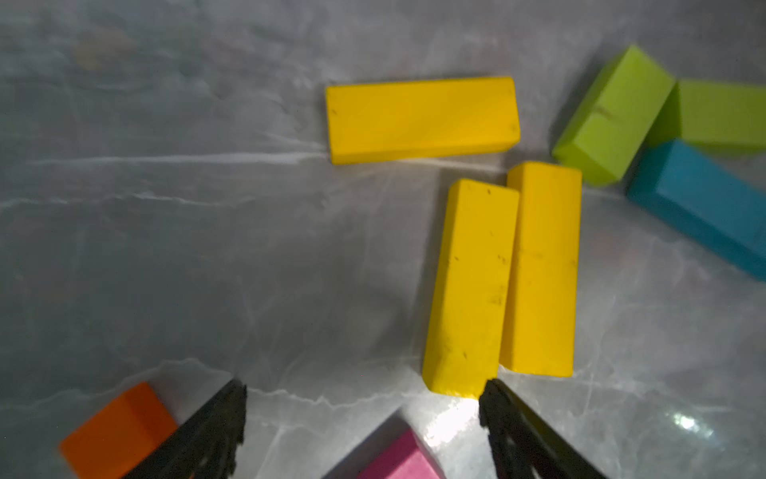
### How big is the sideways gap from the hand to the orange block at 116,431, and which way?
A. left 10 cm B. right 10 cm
A. left 10 cm

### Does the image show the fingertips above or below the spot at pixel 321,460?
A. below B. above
B. above

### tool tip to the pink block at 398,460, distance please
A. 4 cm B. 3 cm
A. 4 cm

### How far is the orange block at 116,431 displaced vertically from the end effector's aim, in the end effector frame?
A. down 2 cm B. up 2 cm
A. down 2 cm

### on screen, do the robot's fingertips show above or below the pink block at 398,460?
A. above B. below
A. above

